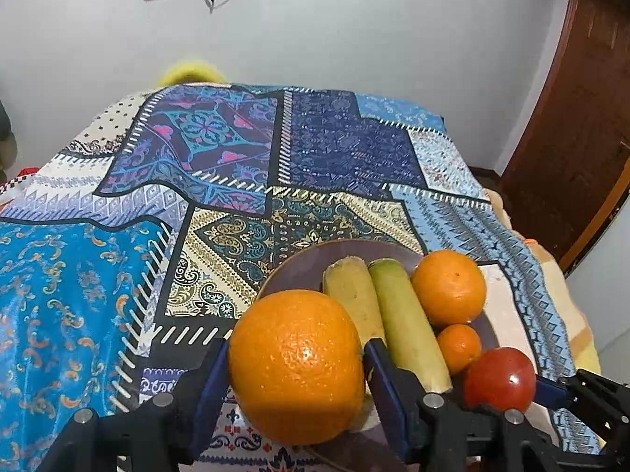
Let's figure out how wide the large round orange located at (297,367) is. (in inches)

Approximately 2.0 inches.

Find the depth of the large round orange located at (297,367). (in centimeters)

Approximately 9.7 centimeters.

